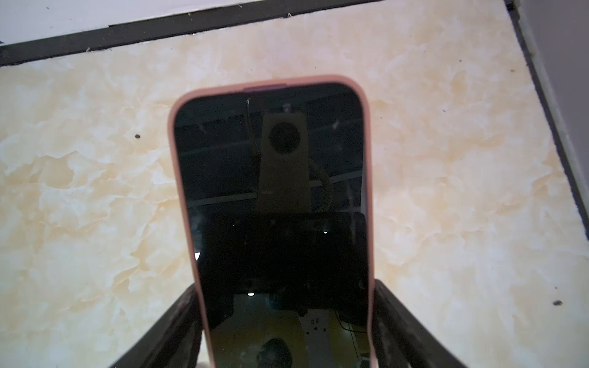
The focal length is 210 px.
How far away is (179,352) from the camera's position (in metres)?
0.075

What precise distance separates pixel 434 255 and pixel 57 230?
0.309m

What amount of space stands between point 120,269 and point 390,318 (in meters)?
0.195

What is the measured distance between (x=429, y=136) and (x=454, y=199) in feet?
0.176

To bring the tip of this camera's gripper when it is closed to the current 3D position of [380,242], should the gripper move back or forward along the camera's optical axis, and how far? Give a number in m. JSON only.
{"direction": "forward", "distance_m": 0.074}

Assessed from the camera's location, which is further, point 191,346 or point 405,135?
point 405,135

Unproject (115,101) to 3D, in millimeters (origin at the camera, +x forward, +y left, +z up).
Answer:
(186, 153, 62)

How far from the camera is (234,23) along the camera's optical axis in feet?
0.646

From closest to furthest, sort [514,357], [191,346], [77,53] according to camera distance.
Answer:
1. [191,346]
2. [514,357]
3. [77,53]

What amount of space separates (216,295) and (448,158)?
7.93 inches

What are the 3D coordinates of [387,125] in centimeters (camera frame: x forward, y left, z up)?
(18.2, -9.0, 4.1)

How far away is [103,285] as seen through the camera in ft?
0.538

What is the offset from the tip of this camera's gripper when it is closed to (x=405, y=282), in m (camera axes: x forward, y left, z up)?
(0.069, -0.096, -0.030)

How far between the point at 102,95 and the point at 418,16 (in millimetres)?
302

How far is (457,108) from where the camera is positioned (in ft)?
0.602

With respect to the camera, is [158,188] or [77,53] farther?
[77,53]

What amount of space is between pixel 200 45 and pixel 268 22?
6.8cm

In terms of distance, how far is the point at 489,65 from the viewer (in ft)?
0.621

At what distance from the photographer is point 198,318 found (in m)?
0.085

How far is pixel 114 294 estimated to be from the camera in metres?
0.163

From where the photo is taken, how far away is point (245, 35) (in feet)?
0.641

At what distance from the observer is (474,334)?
15.8 centimetres

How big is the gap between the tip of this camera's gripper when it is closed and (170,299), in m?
0.120

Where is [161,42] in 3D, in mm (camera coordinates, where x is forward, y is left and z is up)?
(195, 117, 117)

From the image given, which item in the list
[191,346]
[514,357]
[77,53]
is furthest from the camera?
[77,53]

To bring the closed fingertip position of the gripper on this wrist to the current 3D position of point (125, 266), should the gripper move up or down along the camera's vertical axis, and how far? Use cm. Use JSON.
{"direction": "down", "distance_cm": 1.9}

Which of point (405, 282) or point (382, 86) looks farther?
point (382, 86)
